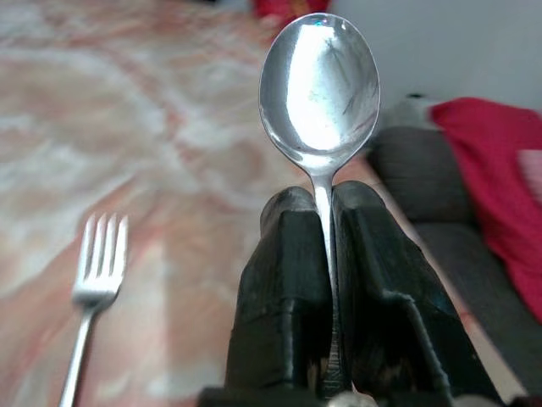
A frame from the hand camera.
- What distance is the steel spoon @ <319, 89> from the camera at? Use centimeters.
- Somewhere near 11.8 cm.
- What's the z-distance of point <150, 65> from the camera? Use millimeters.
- About 438 mm.
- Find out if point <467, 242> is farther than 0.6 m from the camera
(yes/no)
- yes
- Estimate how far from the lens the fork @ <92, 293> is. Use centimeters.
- Close to 18.6 cm.
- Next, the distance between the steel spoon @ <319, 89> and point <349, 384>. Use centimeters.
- approx 8.9 cm
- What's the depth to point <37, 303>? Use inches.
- Its depth is about 7.0 in.
